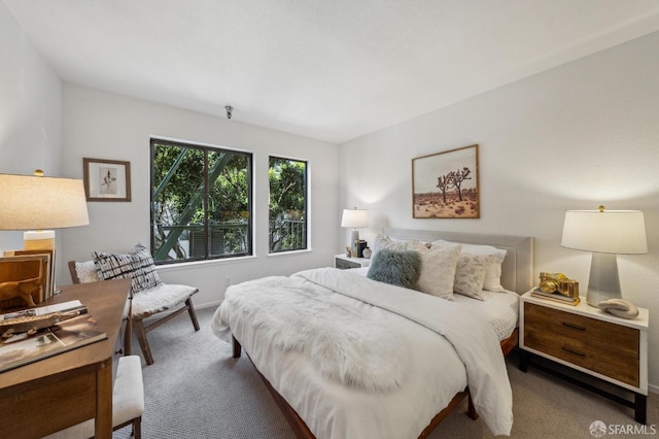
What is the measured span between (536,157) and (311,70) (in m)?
2.20

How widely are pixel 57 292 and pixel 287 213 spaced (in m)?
3.07

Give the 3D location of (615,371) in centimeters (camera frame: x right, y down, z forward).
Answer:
(185, 98, 167)

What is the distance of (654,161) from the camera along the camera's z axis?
1.83 meters

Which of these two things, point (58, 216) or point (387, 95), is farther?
point (387, 95)

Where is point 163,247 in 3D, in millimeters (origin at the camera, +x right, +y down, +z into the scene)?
(-2114, 360, 3287)

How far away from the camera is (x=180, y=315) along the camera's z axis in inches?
123

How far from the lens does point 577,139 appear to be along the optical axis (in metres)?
2.14

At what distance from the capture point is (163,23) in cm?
176

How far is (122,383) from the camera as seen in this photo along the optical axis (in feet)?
3.83

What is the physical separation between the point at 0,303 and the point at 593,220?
326 cm

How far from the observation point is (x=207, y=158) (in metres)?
3.50

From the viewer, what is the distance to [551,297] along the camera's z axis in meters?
2.00

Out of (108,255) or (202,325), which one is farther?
(202,325)

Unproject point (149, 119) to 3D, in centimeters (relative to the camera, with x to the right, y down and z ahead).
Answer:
(-206, -115, 296)

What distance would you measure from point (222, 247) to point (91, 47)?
2.43 m

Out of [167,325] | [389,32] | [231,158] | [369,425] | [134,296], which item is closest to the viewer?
[369,425]

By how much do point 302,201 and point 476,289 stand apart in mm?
2972

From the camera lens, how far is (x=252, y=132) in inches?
146

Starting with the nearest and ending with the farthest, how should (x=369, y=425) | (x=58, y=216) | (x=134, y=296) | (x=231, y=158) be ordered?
(x=369, y=425) → (x=58, y=216) → (x=134, y=296) → (x=231, y=158)

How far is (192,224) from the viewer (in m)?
3.46

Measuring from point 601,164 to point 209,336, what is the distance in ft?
12.5
